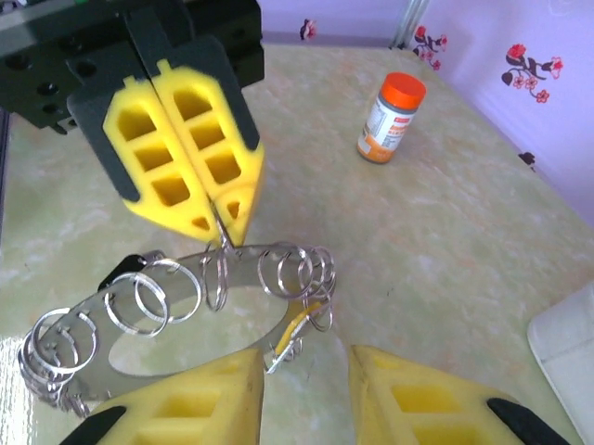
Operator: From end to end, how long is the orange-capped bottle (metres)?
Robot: It's about 0.115 m long.
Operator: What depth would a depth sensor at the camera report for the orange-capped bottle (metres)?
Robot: It's 0.417 m away.
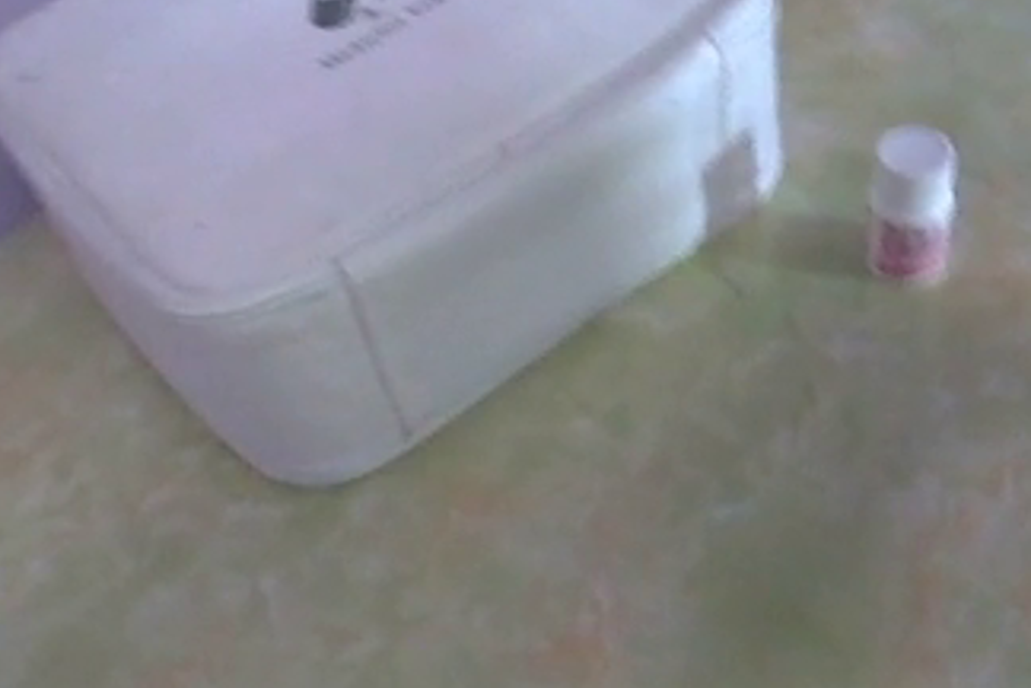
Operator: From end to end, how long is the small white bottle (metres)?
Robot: It's about 0.056 m long.
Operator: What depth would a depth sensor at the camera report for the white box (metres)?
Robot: It's 0.418 m away.
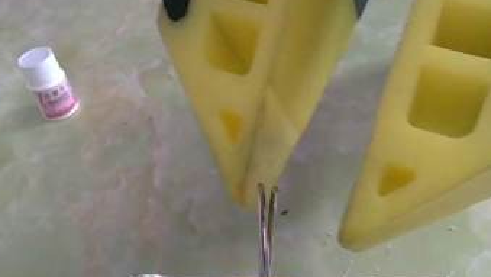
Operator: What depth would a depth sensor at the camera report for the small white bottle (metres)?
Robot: It's 0.410 m away.
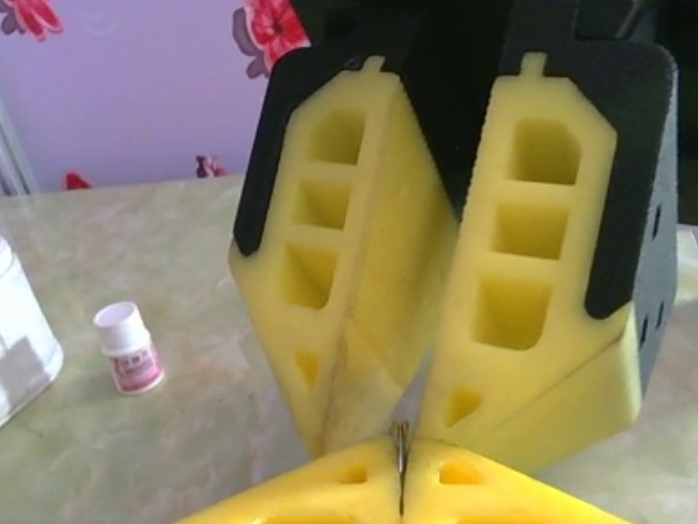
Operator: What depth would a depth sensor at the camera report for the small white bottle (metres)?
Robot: It's 0.414 m away.
